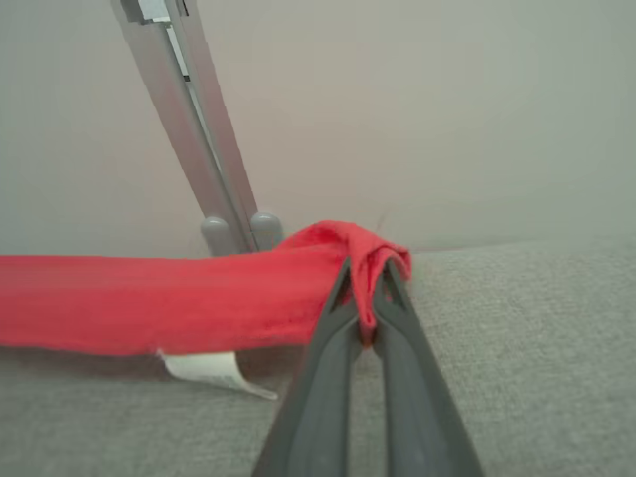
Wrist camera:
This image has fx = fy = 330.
Now find how far the point at (315, 58) is from the point at (470, 334). Answer in m. Round it. Answer in a sentence. The distance is about 0.31 metres.
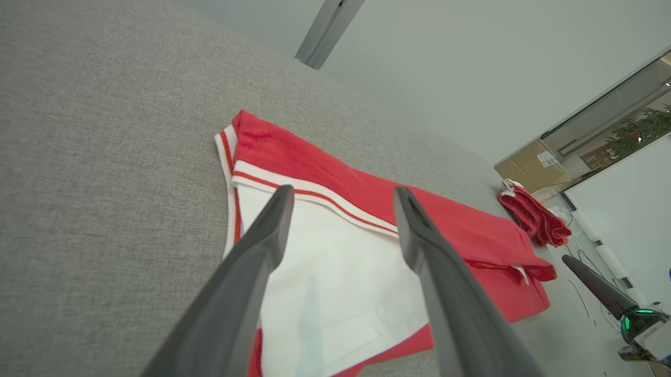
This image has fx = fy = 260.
Now find how far the point at (294, 95) is from the point at (82, 278). Answer in m. Round it. Answer in a sentence. The distance is about 0.23 metres.
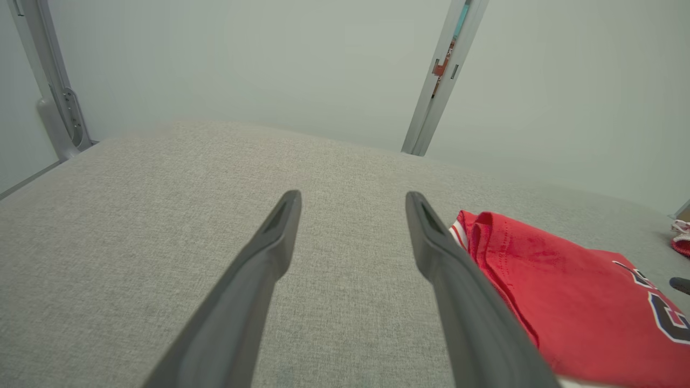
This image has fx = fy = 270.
Now find how far the garment seen at (565, 301) is from the point at (478, 203). Answer in m. Round it. Answer in a sentence. The distance is about 0.16 metres.
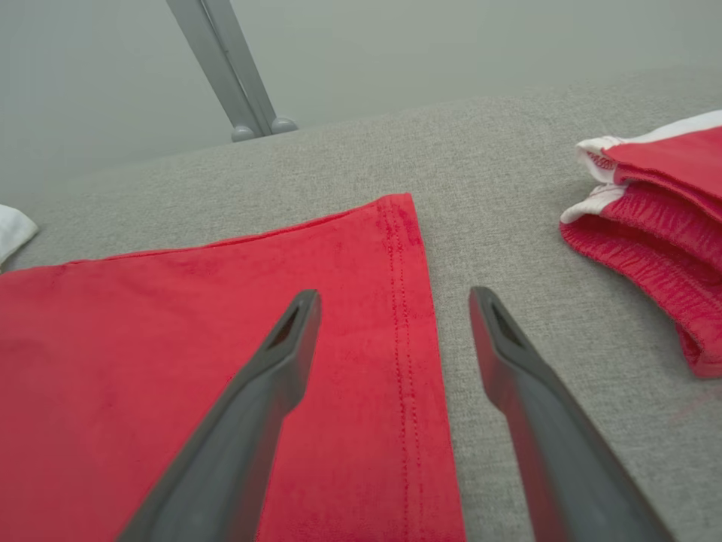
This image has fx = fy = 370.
Now find how far the point at (487, 44) is from the slanted grey metal post seen at (229, 67). Answer in m. Round it. Answer in a sentence. The distance is about 0.36 metres.
